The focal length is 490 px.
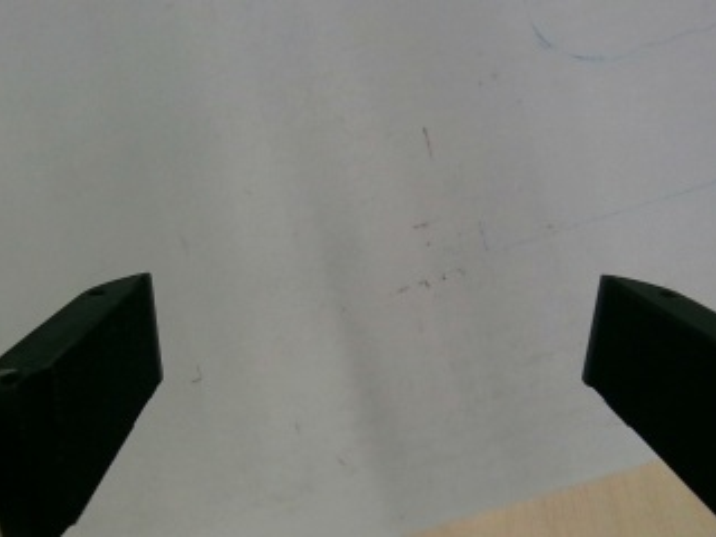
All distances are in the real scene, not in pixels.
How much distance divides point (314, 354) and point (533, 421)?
0.359ft

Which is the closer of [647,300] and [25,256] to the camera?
[647,300]

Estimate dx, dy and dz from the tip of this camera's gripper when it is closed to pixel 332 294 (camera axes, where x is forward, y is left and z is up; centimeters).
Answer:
(11.7, 1.4, -0.6)

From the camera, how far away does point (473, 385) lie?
0.771ft

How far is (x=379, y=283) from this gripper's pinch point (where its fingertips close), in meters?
0.119

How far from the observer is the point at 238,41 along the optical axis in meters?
0.225

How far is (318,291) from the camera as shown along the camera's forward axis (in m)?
0.229

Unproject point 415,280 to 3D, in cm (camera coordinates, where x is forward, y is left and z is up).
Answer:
(23.2, -2.6, -0.6)

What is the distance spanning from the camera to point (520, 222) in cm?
23.5

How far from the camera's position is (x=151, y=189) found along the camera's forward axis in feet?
0.731

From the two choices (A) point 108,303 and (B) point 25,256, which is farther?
(B) point 25,256

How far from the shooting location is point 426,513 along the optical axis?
0.769 ft

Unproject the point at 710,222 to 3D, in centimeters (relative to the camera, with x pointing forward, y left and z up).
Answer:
(24.2, -16.8, 2.2)

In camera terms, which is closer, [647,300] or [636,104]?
[647,300]

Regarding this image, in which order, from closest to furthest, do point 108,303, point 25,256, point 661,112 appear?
1. point 108,303
2. point 25,256
3. point 661,112

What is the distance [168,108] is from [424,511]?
22.6 cm

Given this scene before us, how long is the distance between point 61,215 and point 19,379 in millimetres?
192

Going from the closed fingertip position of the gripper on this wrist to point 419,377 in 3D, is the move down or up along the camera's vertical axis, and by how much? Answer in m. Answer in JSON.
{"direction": "down", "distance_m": 0.045}

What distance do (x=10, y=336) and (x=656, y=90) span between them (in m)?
0.329

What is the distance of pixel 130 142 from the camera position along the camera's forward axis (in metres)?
0.222

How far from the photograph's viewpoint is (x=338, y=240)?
0.229 m

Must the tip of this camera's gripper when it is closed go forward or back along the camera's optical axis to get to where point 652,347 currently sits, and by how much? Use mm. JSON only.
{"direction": "back", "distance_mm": 28}

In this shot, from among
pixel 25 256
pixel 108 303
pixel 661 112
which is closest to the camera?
pixel 108 303

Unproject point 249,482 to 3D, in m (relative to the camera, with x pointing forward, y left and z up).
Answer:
(0.228, 0.052, -0.102)

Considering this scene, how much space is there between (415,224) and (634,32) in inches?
5.47

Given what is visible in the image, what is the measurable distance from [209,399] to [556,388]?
16.5cm

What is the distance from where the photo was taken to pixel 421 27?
0.231m
